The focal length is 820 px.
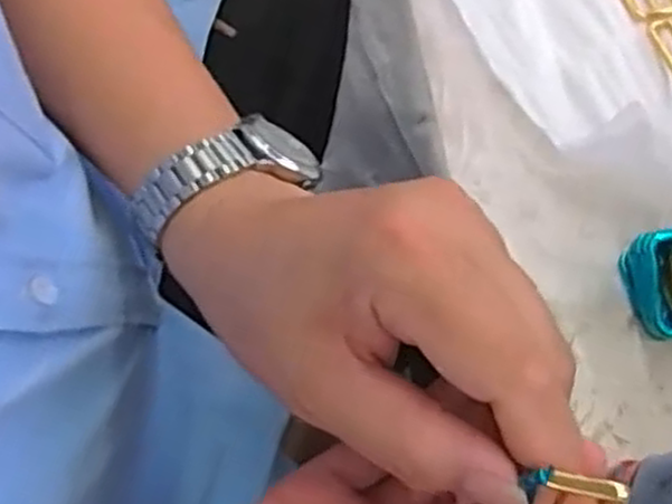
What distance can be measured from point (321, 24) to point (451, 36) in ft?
0.64

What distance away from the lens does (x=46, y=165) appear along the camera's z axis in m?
0.31

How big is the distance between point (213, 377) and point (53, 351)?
0.553ft

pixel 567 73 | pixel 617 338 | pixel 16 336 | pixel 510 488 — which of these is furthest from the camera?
pixel 567 73

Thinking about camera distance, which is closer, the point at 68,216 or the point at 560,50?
the point at 68,216

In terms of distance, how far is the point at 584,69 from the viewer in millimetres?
401

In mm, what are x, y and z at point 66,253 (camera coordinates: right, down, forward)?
(-95, 0, 305)

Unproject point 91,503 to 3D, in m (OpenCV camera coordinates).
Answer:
(-0.086, 0.089, 0.312)

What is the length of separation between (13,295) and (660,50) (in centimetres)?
33.4

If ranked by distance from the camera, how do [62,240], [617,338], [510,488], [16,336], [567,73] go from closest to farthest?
1. [510,488]
2. [16,336]
3. [62,240]
4. [617,338]
5. [567,73]

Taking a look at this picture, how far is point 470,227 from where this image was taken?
0.780ft

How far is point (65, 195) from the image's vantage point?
319mm

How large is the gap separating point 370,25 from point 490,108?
3.93 inches

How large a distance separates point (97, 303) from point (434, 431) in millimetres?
147

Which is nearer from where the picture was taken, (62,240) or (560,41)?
(62,240)

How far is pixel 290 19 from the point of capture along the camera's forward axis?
0.60 metres

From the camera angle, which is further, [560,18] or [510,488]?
[560,18]

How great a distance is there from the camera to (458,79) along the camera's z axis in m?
0.40

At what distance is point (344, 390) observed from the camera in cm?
24.4

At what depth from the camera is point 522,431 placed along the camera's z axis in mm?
222

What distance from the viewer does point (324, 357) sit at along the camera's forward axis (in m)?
0.25

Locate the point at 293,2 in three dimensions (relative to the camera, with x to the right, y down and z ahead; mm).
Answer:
(-31, -182, 590)
